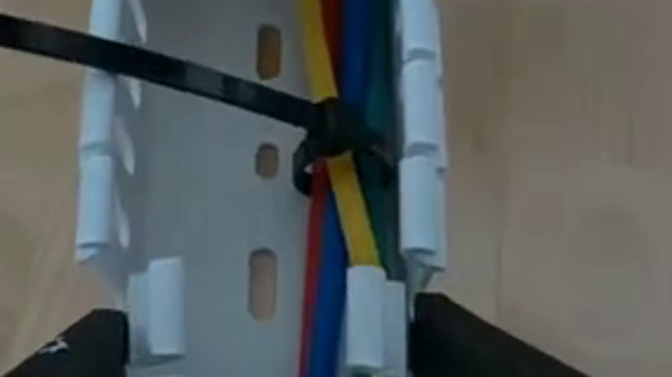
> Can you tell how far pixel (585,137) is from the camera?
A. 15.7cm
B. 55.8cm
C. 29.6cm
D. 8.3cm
A.
